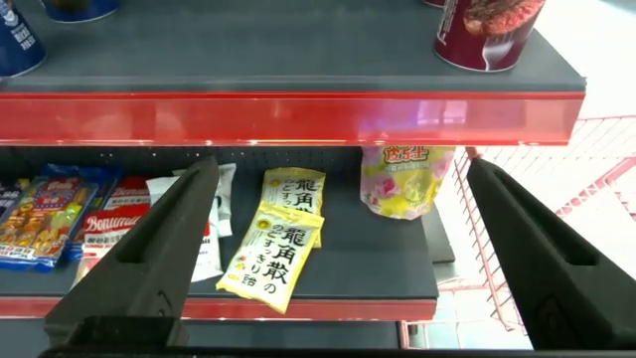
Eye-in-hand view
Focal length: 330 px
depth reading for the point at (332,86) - 24.2 cm
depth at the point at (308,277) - 58.6 cm
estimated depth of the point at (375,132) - 25.5 cm
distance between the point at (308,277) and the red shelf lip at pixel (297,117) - 40.1 cm
